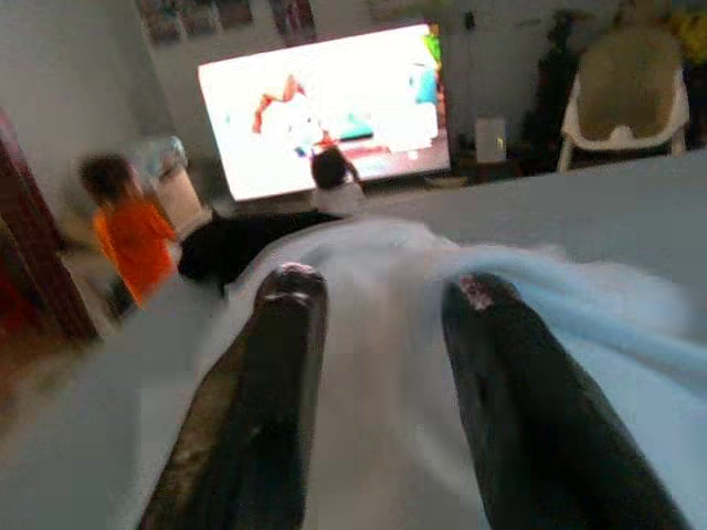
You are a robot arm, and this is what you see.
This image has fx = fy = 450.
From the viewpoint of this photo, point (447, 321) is ten centimetres away.
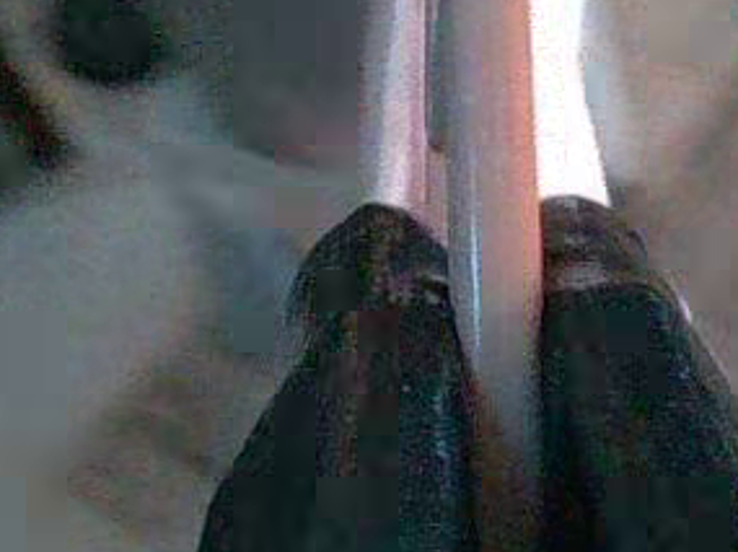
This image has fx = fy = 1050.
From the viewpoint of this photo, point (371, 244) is eight centimetres away.
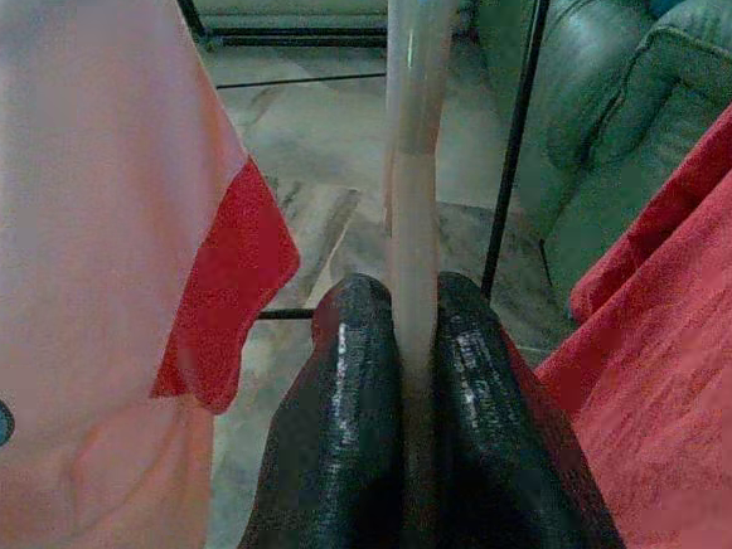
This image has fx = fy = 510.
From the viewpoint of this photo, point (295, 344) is eighty-three centimetres away.
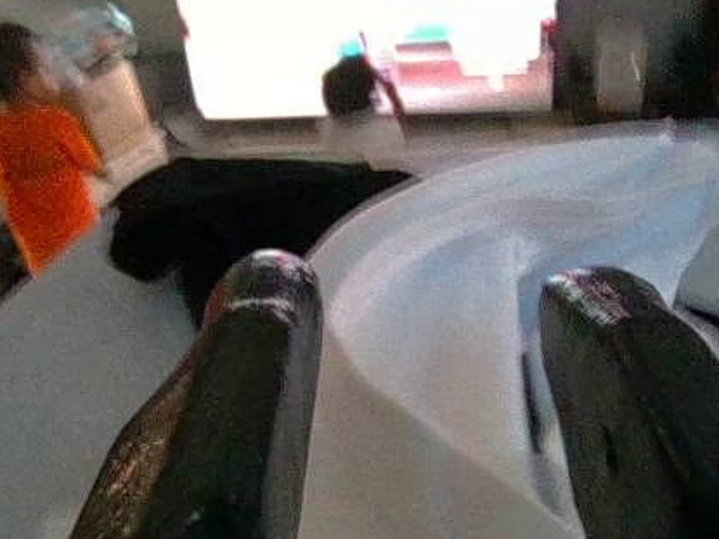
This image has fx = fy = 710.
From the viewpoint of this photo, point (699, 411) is six centimetres away.
